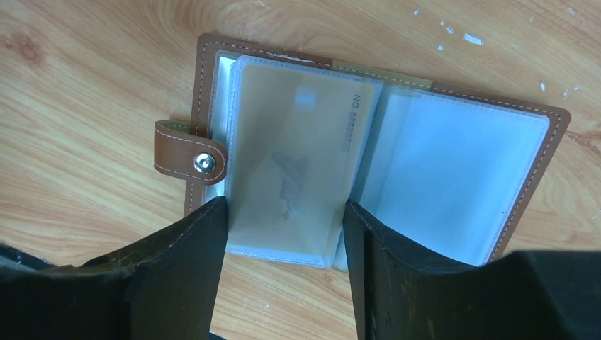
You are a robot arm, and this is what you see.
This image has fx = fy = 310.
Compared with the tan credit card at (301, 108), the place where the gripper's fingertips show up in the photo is lower.
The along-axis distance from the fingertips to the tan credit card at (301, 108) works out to 1.9 cm.
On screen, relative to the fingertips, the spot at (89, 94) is higher.
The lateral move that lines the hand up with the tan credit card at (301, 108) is 0.8 cm right.
